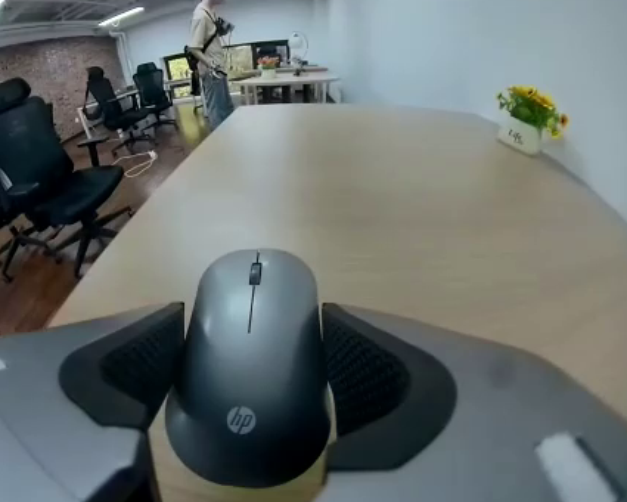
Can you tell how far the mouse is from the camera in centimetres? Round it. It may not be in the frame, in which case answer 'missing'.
8

